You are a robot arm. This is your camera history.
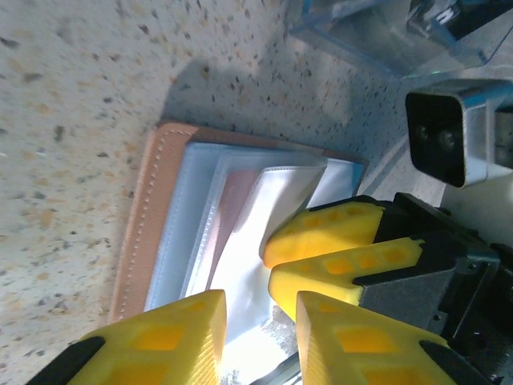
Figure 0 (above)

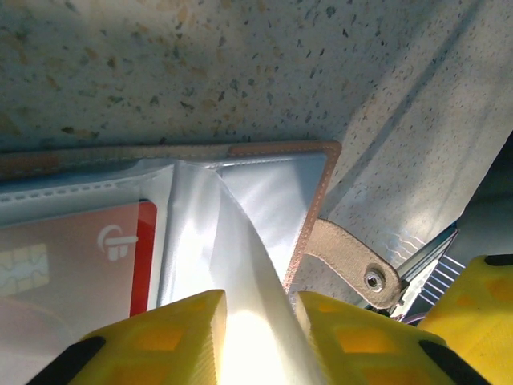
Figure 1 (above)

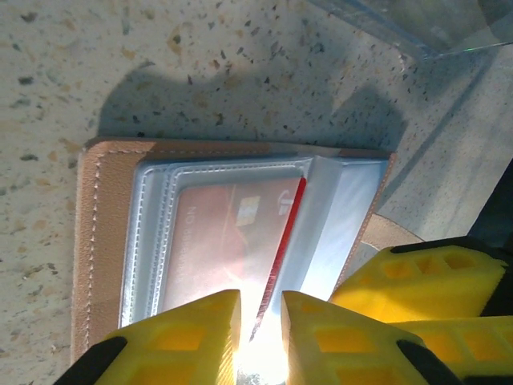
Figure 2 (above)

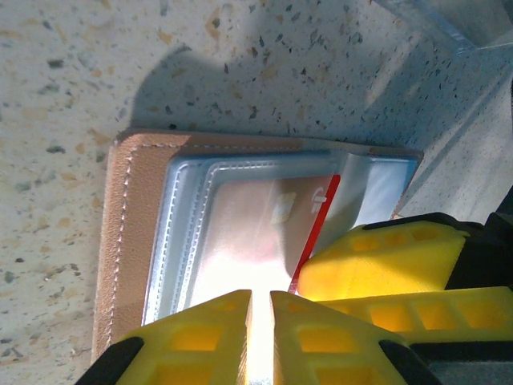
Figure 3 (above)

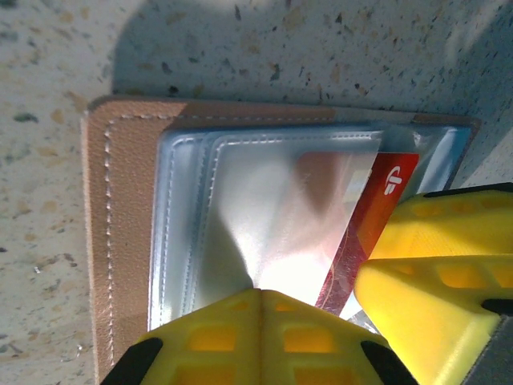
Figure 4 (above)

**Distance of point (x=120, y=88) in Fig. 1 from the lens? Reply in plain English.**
I'd estimate 6.7 cm.

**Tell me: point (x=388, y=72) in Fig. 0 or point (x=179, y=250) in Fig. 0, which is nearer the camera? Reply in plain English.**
The nearer one is point (x=179, y=250) in Fig. 0.

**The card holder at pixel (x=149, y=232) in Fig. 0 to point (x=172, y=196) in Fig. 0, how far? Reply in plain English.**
approx 1.6 cm

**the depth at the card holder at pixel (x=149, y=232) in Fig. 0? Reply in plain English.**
Its depth is about 10.9 cm.

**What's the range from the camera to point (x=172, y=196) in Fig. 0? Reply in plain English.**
10.6 cm.

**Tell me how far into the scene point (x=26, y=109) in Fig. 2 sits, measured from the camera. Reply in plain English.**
It's 6.2 cm away.

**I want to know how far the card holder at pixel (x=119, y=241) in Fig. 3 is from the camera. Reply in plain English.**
It's roughly 7.2 cm from the lens.

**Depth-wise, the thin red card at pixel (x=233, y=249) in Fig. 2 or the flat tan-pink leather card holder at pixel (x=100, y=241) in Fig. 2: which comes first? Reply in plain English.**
That's the flat tan-pink leather card holder.

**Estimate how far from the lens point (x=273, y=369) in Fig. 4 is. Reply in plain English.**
Point (x=273, y=369) in Fig. 4 sits about 5.3 cm away.

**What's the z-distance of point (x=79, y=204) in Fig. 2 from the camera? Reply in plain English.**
I'd estimate 7.2 cm.

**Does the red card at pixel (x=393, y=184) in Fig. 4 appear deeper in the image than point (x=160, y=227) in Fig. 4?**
Yes

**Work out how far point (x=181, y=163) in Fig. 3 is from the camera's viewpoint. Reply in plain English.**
Estimated at 7.0 cm.

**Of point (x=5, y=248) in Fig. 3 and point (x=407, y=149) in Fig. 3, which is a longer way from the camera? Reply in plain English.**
Point (x=407, y=149) in Fig. 3 is further away.

